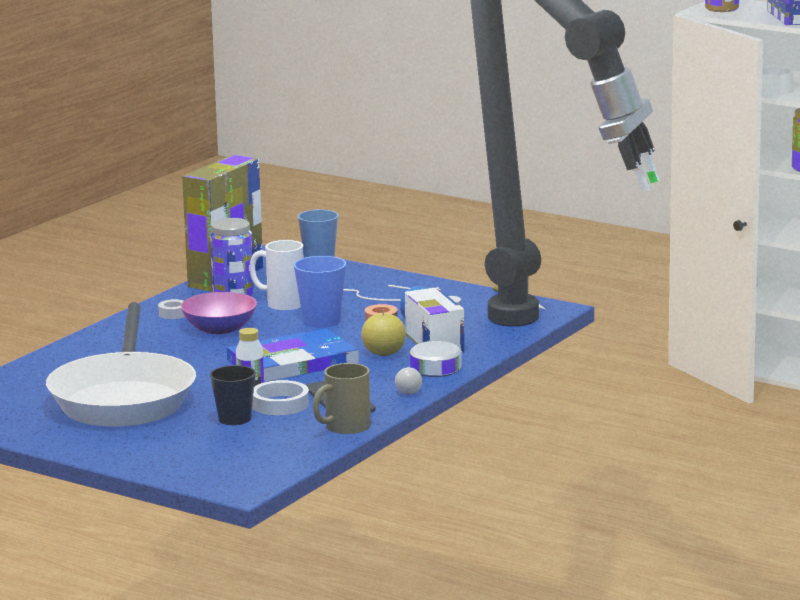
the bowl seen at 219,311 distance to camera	4.52 metres
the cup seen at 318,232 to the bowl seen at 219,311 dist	0.31 metres
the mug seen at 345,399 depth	3.99 metres
